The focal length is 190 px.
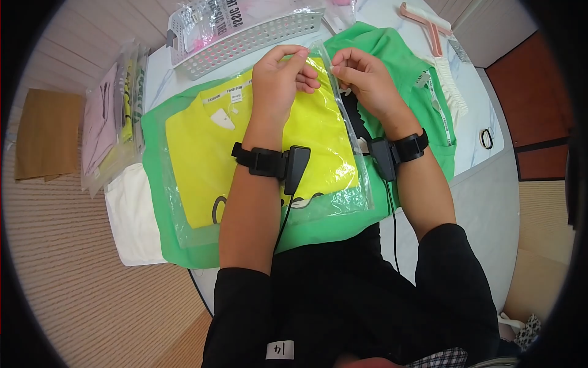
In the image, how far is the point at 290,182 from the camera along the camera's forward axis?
260 millimetres

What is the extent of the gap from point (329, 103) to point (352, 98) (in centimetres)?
5.9

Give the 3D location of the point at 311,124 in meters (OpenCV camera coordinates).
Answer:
(0.030, -0.091, 0.290)

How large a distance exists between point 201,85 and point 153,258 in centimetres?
38.3

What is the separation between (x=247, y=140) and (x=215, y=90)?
0.528 feet

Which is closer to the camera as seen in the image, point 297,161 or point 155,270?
point 297,161

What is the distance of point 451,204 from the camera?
0.741ft

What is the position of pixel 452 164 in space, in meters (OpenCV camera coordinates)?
(0.323, -0.035, 0.278)

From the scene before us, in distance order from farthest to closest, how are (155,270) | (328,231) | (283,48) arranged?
(155,270) → (328,231) → (283,48)

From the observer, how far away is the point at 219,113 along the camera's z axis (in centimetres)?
30.0

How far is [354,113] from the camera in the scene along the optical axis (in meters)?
0.297

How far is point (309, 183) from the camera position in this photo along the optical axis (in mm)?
293

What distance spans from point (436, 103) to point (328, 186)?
0.275 meters

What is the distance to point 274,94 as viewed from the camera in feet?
0.698

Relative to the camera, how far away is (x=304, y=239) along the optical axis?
0.304 meters

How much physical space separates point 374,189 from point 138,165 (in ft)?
1.567

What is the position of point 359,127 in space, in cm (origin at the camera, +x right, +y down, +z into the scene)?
(11.3, -9.1, 29.5)

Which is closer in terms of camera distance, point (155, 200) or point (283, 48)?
point (283, 48)

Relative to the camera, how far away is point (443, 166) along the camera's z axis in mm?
282

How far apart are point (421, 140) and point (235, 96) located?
1.009 ft

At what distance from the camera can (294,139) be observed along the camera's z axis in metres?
0.298

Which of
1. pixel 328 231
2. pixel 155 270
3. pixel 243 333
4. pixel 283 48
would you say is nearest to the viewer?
pixel 243 333

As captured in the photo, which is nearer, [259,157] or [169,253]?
[259,157]
